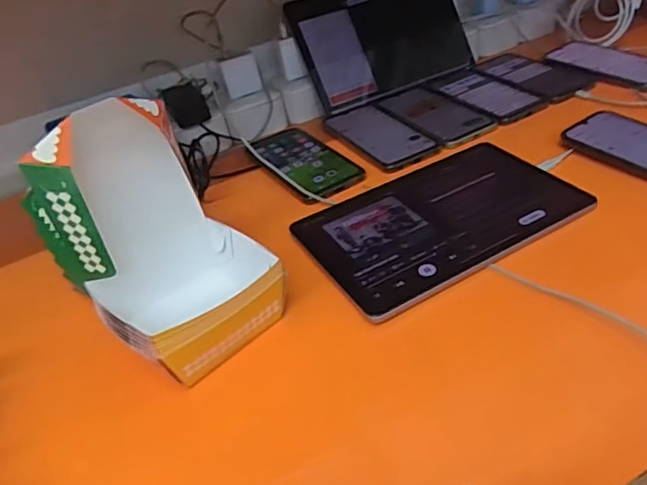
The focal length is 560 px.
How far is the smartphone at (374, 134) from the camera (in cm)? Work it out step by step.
Edges: (324, 121), (438, 148)
True span parallel to the image plane ~ 14.3 cm
Span in pixels = sqrt((438 - 324)**2 + (148 - 121)**2) = 117 px
Distance from the camera = focal length * true span / span in pixels = 560 * 14.3 / 117 = 68.4 cm
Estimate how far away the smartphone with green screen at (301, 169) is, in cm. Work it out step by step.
Edges: (249, 143), (364, 177)
True span parallel to the image plane ~ 14.1 cm
Span in pixels = sqrt((364 - 249)**2 + (177 - 143)**2) = 120 px
Distance from the camera = focal length * true span / span in pixels = 560 * 14.1 / 120 = 65.8 cm
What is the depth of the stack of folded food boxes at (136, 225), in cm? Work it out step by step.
Edges: (61, 121), (234, 354)
True span parallel to the image plane ~ 21.1 cm
Span in pixels = sqrt((234 - 61)**2 + (354 - 121)**2) = 290 px
Distance from the camera = focal length * true span / span in pixels = 560 * 21.1 / 290 = 40.7 cm
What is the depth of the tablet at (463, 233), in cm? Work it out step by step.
Edges: (291, 233), (596, 200)
True span parallel to the image plane ~ 29.4 cm
Span in pixels = sqrt((596 - 291)**2 + (233 - 200)**2) = 307 px
Distance from the camera = focal length * true span / span in pixels = 560 * 29.4 / 307 = 53.6 cm
